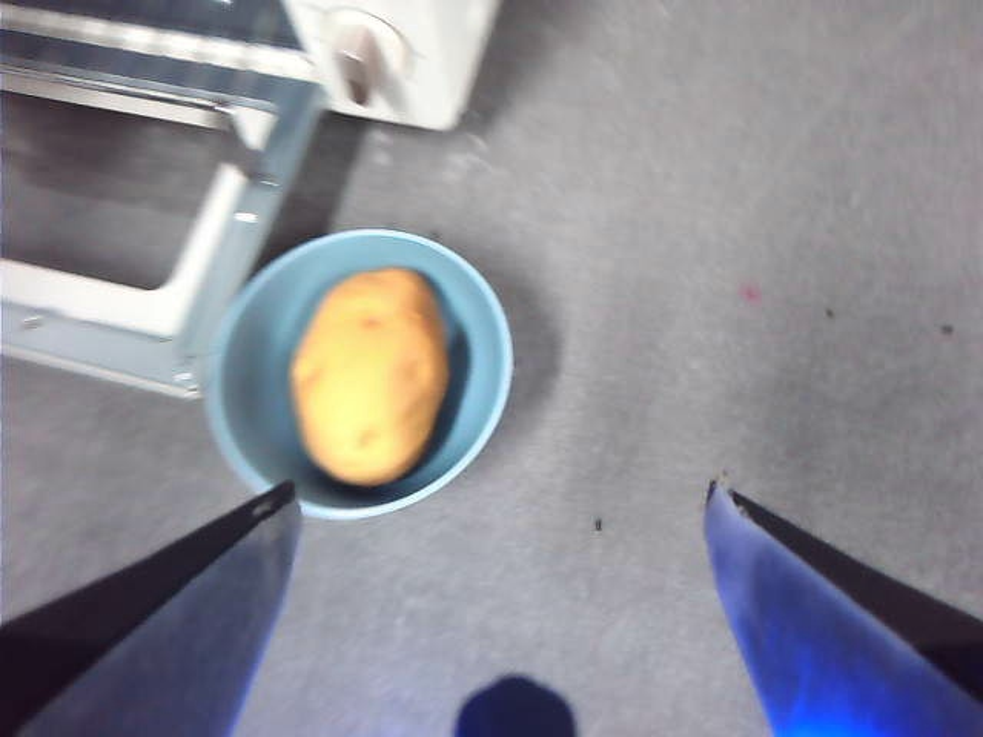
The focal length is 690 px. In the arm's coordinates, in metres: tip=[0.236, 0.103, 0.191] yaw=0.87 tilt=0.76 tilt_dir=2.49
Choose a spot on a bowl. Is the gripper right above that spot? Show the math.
Bowl: at (484, 360)
Spot straight below the gripper: (516, 582)
Error right in the image ~ -0.014 m
Error up in the image ~ 0.091 m
Image right, in the arm's axes = (cos(yaw), sin(yaw)) = (cos(0.87), sin(0.87)) = (0.645, 0.764)
Image up, in the arm's axes = (-sin(yaw), cos(yaw)) = (-0.764, 0.645)
Move = error right * image right + error up * image up = -0.014 * (0.645, 0.764) + 0.091 * (-0.764, 0.645) = (-0.079, 0.048) m
Target = tip + move = (0.236, 0.103) + (-0.079, 0.048) = (0.157, 0.151) m
Length of the move = sqrt((-0.079)**2 + 0.048**2) = 0.092 m
Lined up (within 0.02 m)? 0.092 >= 0.02, so no
